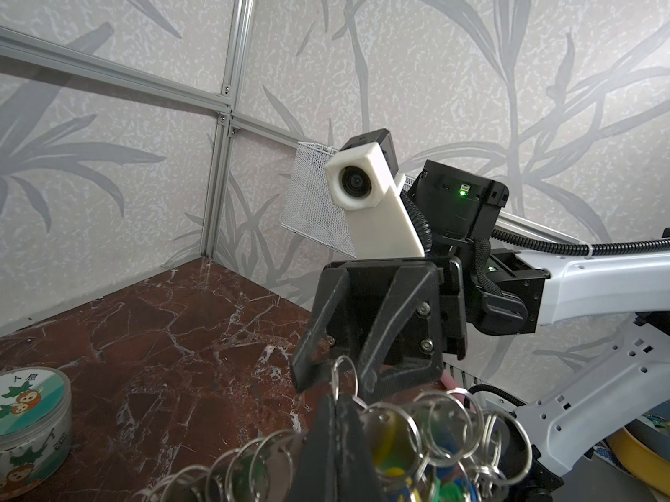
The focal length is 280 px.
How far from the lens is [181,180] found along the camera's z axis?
0.692 metres

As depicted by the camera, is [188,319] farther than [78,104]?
Yes

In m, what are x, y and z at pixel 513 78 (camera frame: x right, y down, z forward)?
(0.342, -0.310, 0.538)

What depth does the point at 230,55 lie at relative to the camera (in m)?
0.666

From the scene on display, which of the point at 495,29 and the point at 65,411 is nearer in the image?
the point at 65,411

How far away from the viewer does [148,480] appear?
13.20 inches

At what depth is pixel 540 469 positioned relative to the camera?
342 millimetres

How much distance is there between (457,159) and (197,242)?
717 millimetres

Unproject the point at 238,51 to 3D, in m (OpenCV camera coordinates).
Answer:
(-0.230, -0.442, 0.667)

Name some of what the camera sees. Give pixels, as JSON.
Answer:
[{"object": "thin ring", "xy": [344, 373]}]

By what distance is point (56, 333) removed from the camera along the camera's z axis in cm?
46.0

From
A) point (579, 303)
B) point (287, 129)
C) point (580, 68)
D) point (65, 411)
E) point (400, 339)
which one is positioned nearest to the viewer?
point (400, 339)

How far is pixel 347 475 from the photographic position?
62mm

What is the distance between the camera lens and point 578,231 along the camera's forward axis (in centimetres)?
56.1

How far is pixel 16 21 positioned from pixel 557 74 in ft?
2.713

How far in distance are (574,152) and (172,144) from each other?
0.827m

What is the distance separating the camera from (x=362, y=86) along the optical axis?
0.625 meters

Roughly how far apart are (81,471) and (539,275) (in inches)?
20.75
